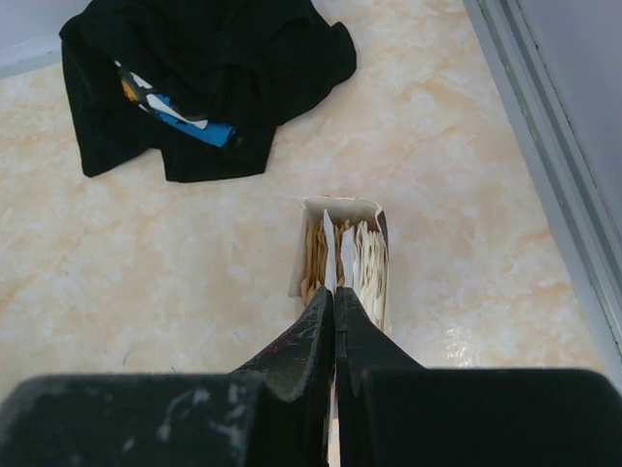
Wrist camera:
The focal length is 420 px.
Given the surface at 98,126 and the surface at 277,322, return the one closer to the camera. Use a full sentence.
Between the surface at 98,126 and the surface at 277,322, the one more in the foreground is the surface at 277,322.

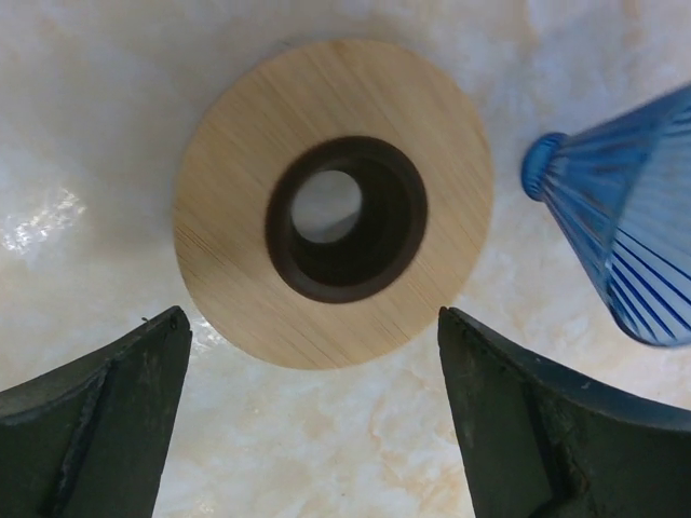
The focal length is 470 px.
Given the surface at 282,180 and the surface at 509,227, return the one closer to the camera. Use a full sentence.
Between the surface at 282,180 and the surface at 509,227, the one more in the foreground is the surface at 282,180.

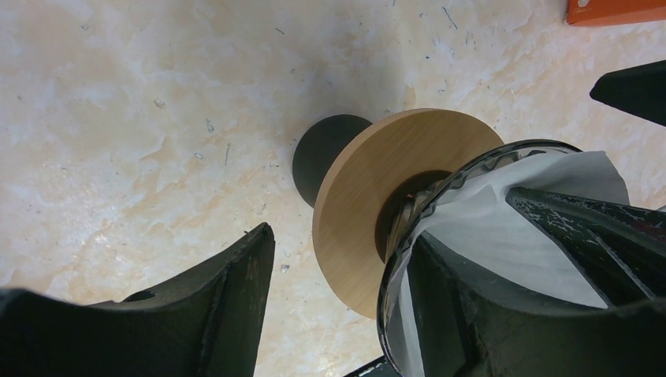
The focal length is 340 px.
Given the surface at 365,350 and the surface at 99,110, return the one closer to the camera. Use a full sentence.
Between the surface at 365,350 and the surface at 99,110, the one more in the foreground is the surface at 99,110.

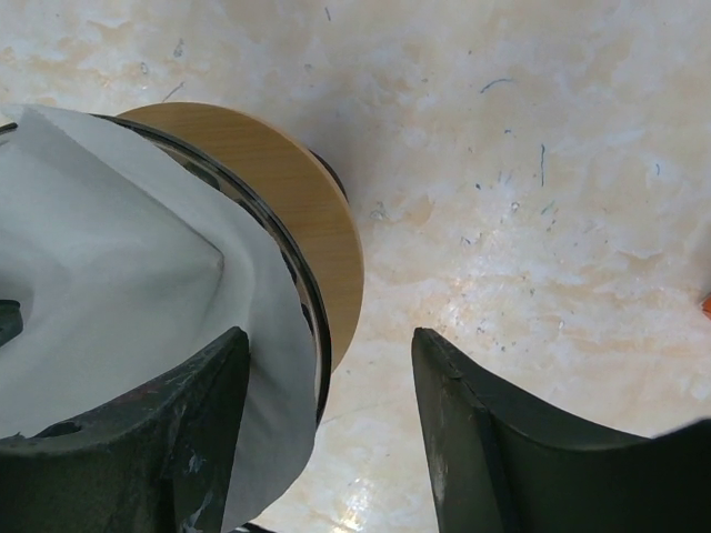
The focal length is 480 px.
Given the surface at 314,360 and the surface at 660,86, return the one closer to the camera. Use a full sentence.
Between the surface at 314,360 and the surface at 660,86, the one more in the foreground is the surface at 314,360.

